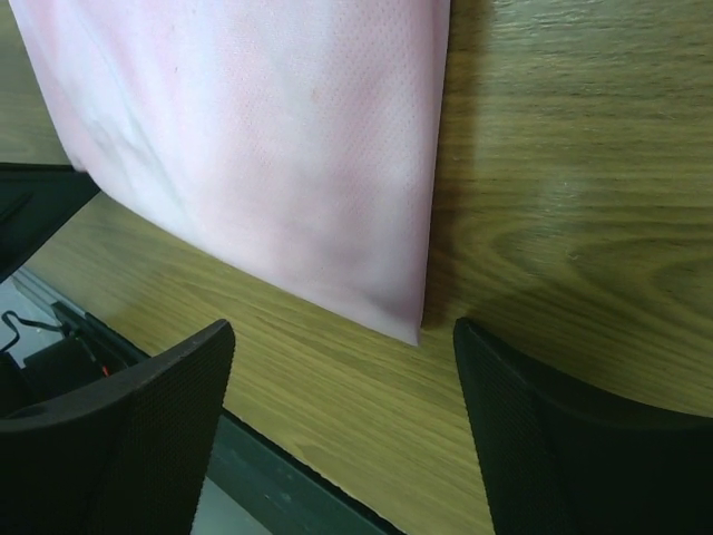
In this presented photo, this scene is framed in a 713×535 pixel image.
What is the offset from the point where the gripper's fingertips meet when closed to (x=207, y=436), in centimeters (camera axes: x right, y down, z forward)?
(-3.7, 2.7, -2.6)

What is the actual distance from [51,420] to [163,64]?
0.143 metres

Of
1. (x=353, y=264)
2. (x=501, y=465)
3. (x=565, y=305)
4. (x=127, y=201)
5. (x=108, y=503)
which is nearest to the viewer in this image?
(x=108, y=503)

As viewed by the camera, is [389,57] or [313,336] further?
[313,336]

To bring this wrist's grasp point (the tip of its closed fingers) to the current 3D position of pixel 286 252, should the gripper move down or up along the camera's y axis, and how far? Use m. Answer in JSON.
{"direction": "up", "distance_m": 0.026}

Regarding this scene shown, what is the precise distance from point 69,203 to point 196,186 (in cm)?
13.6

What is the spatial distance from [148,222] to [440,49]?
0.727 feet

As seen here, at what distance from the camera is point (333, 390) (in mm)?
220

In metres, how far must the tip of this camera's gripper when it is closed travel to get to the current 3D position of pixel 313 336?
0.065

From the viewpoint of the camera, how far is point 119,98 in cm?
19.4

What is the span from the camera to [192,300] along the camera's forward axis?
0.920ft

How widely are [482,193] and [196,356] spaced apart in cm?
9.0

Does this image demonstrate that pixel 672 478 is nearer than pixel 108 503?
Yes

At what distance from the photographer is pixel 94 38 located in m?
0.187

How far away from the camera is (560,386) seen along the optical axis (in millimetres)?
86

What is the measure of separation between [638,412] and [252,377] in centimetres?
23.8

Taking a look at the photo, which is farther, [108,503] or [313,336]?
[313,336]

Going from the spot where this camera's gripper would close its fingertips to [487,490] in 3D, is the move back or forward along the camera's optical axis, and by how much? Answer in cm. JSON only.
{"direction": "back", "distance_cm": 3.7}

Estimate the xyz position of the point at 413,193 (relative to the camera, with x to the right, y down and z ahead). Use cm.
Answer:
(1.6, -2.2, 12.8)

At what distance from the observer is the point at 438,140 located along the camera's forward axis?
0.126m

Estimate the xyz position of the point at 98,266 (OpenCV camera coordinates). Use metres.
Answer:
(-0.224, -0.003, 0.372)

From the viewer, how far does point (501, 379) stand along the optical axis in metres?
0.099

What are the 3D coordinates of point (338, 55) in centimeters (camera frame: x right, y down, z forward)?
(-0.6, -5.7, 11.6)

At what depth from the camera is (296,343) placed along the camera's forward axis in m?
0.223

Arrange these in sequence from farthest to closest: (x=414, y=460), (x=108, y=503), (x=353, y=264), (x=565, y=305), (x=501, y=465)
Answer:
(x=414, y=460)
(x=353, y=264)
(x=565, y=305)
(x=501, y=465)
(x=108, y=503)

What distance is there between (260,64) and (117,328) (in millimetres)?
369

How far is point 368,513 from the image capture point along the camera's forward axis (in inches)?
10.29
